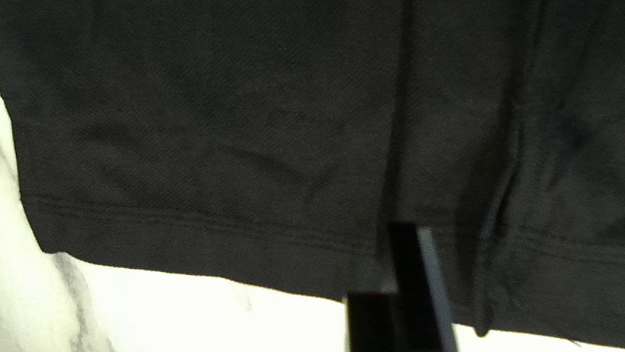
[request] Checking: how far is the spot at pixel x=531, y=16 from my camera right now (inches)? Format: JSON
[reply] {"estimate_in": 7.1}
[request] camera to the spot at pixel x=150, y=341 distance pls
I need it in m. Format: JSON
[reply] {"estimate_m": 0.283}
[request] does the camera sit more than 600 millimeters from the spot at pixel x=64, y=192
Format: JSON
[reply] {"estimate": false}
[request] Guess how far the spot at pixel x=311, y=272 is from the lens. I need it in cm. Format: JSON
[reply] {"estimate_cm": 23.8}
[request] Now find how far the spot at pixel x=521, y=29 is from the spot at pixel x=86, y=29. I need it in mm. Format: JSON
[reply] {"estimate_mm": 112}
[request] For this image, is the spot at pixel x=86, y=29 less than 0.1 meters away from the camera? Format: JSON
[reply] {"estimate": false}
